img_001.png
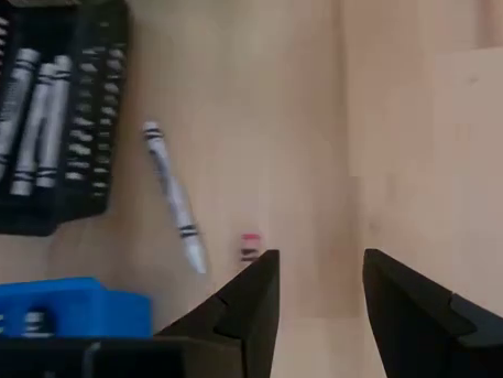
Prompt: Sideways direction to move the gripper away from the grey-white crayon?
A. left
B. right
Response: B

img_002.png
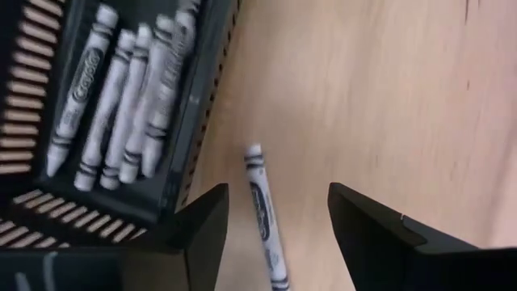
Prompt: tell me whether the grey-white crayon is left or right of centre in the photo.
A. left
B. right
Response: A

